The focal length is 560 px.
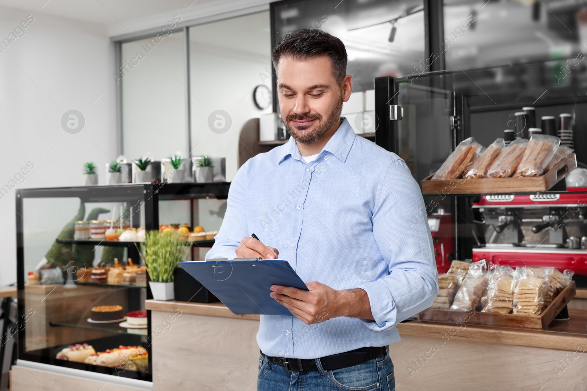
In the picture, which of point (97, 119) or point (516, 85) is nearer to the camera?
point (516, 85)

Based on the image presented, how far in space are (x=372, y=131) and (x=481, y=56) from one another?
913mm

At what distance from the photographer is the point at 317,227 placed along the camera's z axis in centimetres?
132

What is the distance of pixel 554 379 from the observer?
172 centimetres

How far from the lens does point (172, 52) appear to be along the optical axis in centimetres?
543

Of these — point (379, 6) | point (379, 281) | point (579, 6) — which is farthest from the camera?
point (379, 6)

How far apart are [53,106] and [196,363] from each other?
342 centimetres

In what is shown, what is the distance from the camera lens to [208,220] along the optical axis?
3.12m

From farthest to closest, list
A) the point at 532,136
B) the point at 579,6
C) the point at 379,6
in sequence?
the point at 379,6, the point at 579,6, the point at 532,136

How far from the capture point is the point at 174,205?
296cm

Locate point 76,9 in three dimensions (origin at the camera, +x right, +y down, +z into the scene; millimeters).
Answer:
(-1967, -1689, 5066)

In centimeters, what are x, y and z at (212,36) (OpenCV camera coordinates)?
(-76, -148, 521)

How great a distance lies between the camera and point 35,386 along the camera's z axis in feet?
10.8

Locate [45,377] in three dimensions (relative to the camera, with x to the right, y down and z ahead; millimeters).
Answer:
(-1434, 1052, 3225)

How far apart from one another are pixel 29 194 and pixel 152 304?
47.2 inches

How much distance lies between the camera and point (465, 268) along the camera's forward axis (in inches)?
79.4

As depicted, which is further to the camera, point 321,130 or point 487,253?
point 487,253

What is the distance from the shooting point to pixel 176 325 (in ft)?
8.76

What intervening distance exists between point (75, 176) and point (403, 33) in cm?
317

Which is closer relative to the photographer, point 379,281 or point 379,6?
point 379,281

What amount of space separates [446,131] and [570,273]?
66cm

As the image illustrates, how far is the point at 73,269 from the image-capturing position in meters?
3.29

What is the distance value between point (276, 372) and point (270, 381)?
0.10 feet
